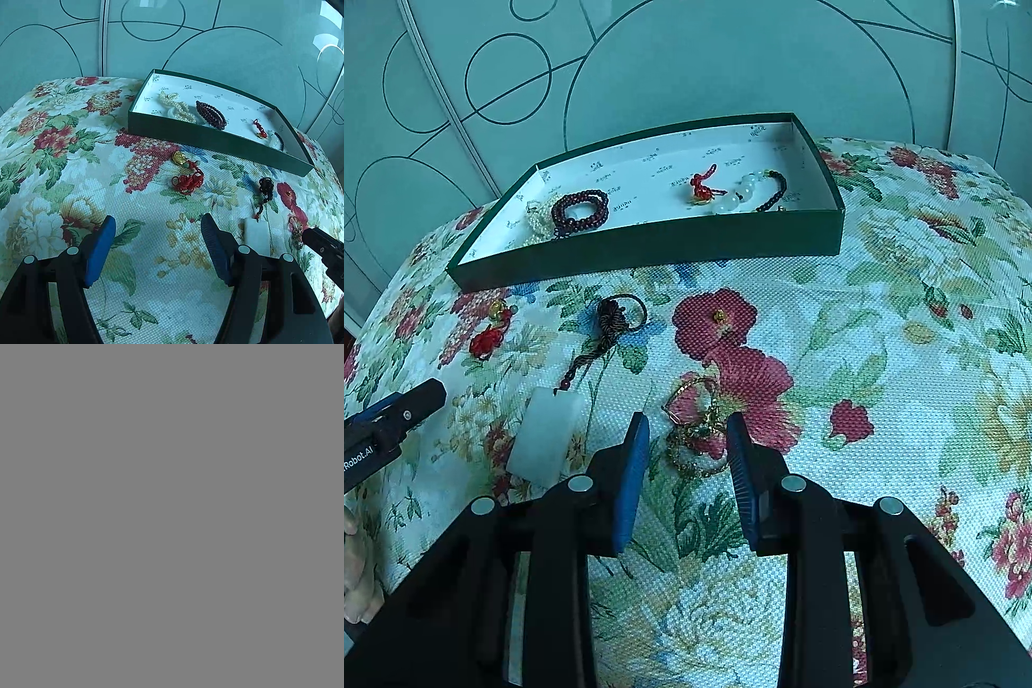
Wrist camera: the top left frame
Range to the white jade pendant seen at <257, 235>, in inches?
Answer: About 5.8 in.
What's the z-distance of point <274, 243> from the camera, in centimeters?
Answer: Roughly 15.0 cm from the viewpoint.
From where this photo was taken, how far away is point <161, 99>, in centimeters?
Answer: About 27.0 cm.
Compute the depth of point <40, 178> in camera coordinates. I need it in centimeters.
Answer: I'd estimate 14.0 cm.
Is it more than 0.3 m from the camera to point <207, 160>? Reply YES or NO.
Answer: NO.
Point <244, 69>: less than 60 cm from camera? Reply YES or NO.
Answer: YES.
